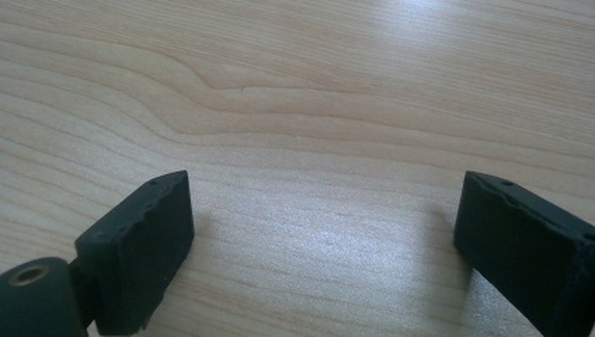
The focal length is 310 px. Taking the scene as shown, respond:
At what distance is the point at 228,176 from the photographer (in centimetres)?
11.1

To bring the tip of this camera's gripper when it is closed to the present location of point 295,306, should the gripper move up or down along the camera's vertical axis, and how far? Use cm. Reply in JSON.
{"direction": "down", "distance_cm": 3.5}

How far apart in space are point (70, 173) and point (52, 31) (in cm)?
8.5

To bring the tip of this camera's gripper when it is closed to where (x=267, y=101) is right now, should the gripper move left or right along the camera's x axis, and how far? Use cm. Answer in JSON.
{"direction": "left", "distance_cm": 2.1}

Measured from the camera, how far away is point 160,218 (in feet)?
0.23

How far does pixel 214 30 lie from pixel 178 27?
0.058 feet

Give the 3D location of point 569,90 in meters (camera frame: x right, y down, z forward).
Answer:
(0.116, -0.033, 0.129)

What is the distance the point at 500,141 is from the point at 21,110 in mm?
193

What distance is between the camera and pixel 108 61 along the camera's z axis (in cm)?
13.8

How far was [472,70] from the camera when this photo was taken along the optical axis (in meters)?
0.13

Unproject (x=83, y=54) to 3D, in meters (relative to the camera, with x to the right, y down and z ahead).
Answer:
(-0.098, -0.053, 0.140)

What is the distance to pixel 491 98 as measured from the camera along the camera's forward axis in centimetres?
12.7

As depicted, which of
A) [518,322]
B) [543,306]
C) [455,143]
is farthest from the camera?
[455,143]

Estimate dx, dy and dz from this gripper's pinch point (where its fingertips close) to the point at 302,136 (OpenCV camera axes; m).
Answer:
(-0.007, -0.019, 0.006)

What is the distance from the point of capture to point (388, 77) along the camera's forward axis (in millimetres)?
132

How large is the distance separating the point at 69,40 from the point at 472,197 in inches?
7.11

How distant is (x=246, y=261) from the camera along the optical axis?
3.83 inches

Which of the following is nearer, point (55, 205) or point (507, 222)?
point (507, 222)

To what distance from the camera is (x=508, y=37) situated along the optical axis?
0.14m

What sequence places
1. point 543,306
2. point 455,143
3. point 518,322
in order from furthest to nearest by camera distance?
point 455,143, point 518,322, point 543,306

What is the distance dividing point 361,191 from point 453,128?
0.157ft

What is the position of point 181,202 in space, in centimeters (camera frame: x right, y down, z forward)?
(-3.0, 0.9, 8.0)

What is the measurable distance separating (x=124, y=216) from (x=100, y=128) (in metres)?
0.08

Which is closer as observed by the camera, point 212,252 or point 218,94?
point 212,252

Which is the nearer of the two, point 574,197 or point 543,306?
point 543,306

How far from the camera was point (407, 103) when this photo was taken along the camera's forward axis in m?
0.13

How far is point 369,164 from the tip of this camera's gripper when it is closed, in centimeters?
2.0
